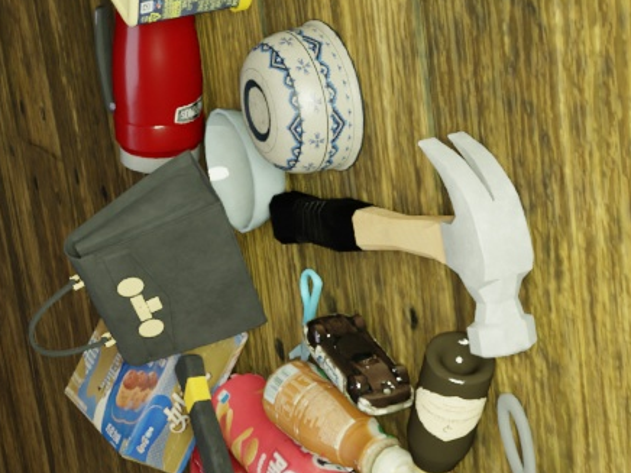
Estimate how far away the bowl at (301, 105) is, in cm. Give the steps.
Opposite edges: (311, 19), (311, 172)
Actual size across the view ≈ 11.4 cm
Size in the image = 172 - 19 = 153 px
Focal length ≈ 1330 px
Depth = focal length * actual size / size in the image = 1330 * 11.4 / 153 = 99.1 cm
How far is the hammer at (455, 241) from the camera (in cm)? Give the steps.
Opposite edges: (274, 195), (533, 346)
Actual size across the view ≈ 20.9 cm
Size in the image = sqrt((533 - 274)^2 + (346 - 195)^2) = 300 px
Depth = focal length * actual size / size in the image = 1330 * 20.9 / 300 = 92.7 cm
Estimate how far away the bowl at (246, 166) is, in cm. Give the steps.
Opposite edges: (213, 110), (267, 220)
Actual size across the view ≈ 10.4 cm
Size in the image = sqrt((267 - 213)^2 + (220 - 110)^2) = 123 px
Depth = focal length * actual size / size in the image = 1330 * 10.4 / 123 = 112.5 cm
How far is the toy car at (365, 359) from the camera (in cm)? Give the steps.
Opposite edges: (313, 318), (407, 408)
Actual size across the view ≈ 9.8 cm
Size in the image = sqrt((407 - 313)^2 + (408 - 318)^2) = 130 px
Depth = focal length * actual size / size in the image = 1330 * 9.8 / 130 = 100.3 cm
